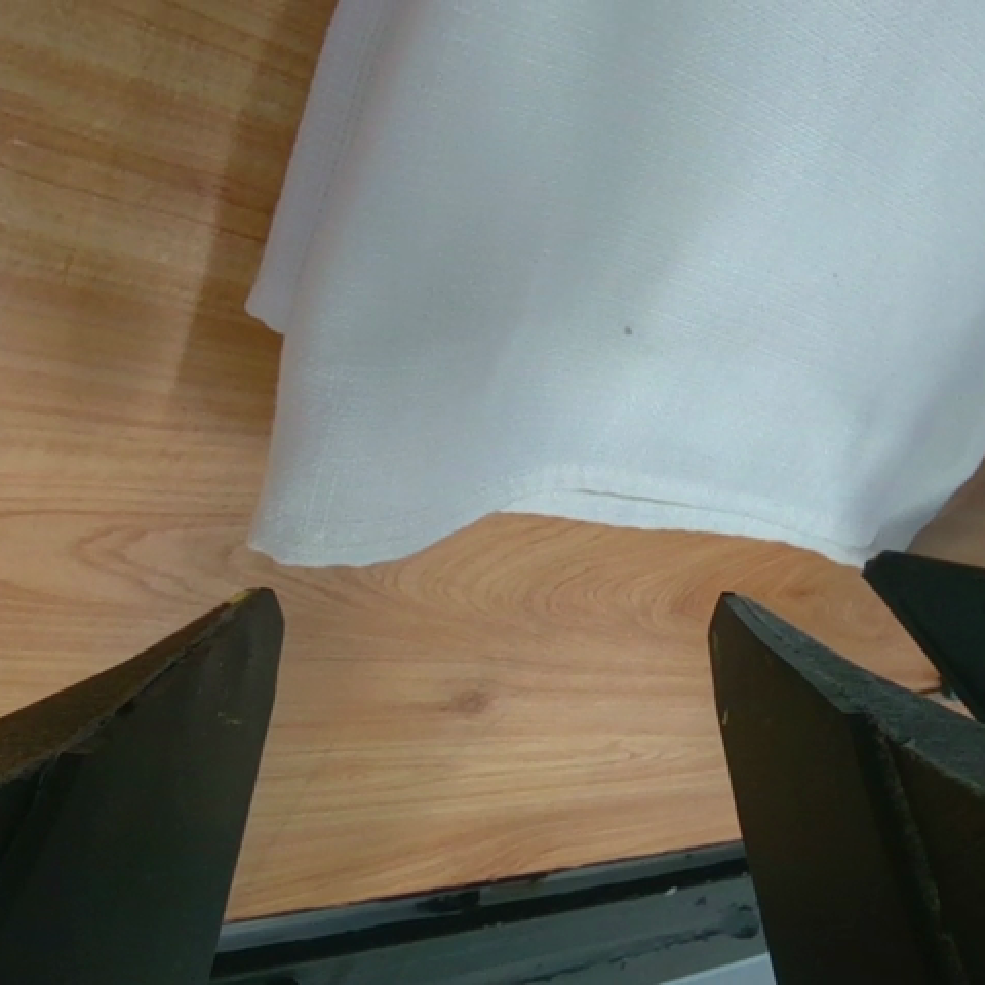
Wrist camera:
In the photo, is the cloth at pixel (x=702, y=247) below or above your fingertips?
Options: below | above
above

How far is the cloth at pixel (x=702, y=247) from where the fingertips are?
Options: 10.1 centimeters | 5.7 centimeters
10.1 centimeters

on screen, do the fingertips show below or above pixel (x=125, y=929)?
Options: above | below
above

